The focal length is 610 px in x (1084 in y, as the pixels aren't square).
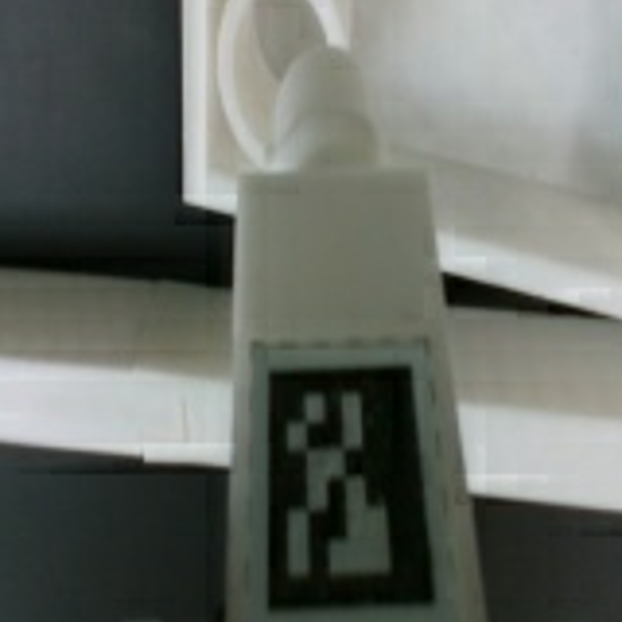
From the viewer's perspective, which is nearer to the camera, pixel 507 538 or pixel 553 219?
pixel 553 219

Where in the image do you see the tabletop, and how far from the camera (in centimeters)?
(29, 79), 19.7 centimeters

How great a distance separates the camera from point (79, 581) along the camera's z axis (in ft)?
0.916

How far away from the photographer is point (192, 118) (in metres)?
0.164

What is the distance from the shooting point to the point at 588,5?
0.170 m

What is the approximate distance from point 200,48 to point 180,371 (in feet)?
0.206

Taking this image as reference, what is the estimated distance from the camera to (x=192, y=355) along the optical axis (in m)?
0.197

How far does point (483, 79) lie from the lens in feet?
0.590

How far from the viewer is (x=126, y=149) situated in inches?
7.95

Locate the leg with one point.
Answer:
(340, 382)

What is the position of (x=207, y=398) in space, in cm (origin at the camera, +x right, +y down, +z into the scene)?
(-3.3, 1.6, 19.7)

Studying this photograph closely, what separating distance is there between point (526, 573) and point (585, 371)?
0.077 m

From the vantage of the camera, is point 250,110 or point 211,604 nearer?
point 250,110

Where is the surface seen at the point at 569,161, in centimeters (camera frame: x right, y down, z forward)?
(7.7, -2.5, 18.6)

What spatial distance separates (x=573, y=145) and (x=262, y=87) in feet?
0.303

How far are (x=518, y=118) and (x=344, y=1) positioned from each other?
5.8 centimetres

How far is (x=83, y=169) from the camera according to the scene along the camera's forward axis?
0.206 metres

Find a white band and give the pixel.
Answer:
(21,336)

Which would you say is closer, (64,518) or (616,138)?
(616,138)

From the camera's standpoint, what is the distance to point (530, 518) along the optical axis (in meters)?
0.239
